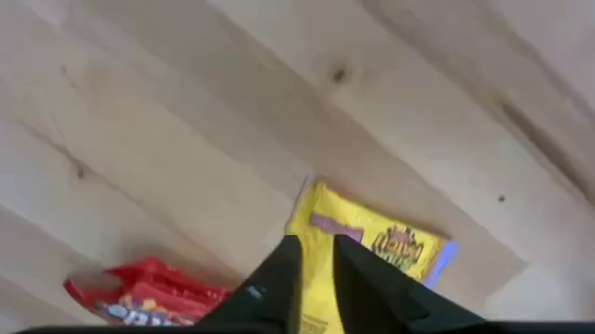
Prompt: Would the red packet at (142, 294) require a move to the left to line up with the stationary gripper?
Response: No.

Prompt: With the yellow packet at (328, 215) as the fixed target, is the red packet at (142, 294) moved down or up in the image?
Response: Up.

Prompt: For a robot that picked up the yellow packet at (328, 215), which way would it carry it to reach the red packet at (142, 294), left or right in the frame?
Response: Left.

